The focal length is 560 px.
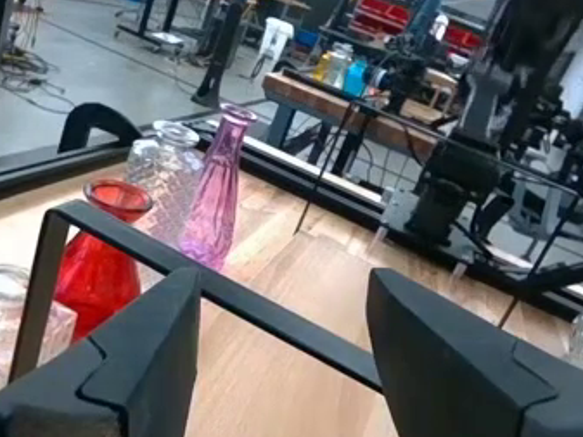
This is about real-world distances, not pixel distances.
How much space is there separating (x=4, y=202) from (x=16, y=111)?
265.5 centimetres

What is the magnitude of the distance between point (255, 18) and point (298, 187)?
3518 mm

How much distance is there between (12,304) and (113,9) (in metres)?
5.278

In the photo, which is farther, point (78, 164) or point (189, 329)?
point (78, 164)

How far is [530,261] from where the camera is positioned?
844mm

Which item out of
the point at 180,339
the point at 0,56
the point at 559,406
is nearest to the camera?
the point at 559,406

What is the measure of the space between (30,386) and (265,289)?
468mm

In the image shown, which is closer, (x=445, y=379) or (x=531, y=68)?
(x=445, y=379)

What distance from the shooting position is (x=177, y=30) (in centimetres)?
437.1

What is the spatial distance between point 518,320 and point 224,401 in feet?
1.641

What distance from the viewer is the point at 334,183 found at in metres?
0.857

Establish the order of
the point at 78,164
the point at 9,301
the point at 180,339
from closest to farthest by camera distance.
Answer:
the point at 180,339, the point at 9,301, the point at 78,164

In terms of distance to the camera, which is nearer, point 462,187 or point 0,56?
point 462,187

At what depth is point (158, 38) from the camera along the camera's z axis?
4288 mm

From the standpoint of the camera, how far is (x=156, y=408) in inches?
2.69

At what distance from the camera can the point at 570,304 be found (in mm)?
770

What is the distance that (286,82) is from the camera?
1.373 meters

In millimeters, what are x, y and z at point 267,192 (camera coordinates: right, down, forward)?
(-35, -36, 770)

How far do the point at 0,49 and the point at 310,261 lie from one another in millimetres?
2982

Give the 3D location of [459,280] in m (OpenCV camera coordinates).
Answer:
(0.214, 0.080, 0.748)

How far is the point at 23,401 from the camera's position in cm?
5.6

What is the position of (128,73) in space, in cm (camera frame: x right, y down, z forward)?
(-117.7, -105.0, 391.9)

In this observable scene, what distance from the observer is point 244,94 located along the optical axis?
386.3 cm
